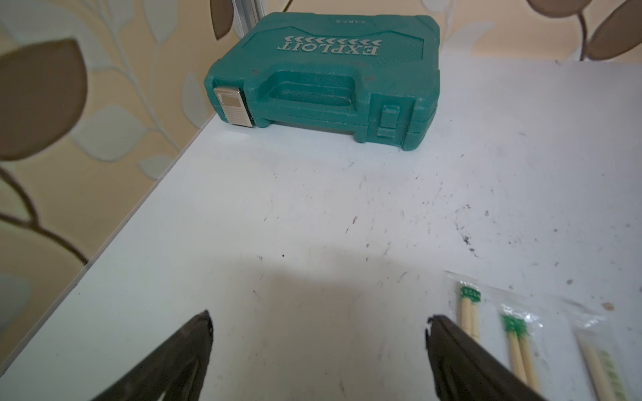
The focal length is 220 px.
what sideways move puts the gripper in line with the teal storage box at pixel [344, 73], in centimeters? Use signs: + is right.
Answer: 2.5
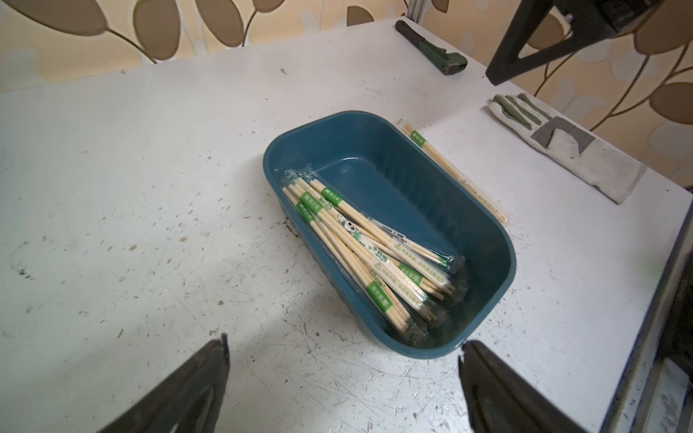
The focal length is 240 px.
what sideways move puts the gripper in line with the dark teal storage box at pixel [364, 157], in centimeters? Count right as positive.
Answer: 2.7
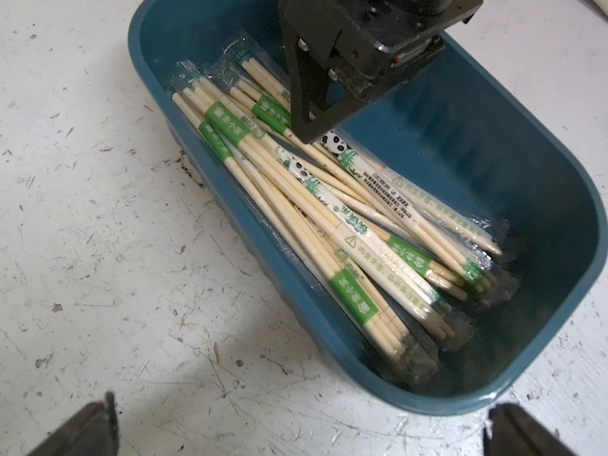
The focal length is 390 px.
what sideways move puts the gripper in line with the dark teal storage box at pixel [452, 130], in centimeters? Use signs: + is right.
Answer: 9.9
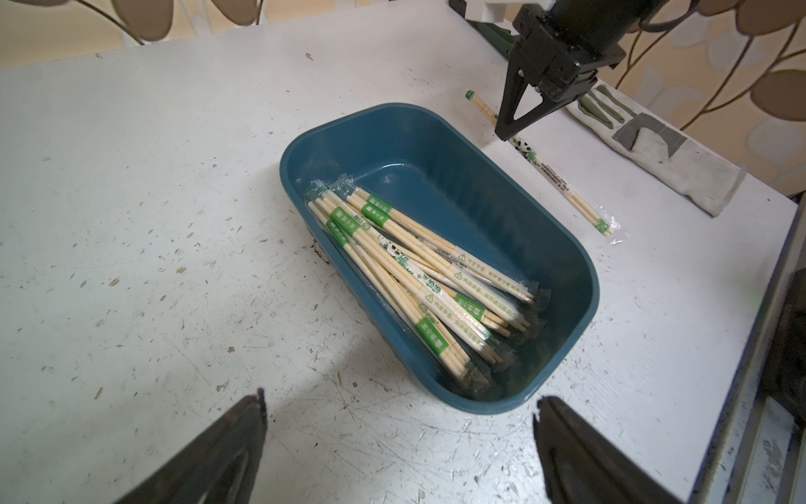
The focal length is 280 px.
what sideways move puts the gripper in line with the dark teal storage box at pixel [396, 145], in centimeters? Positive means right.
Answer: -0.7
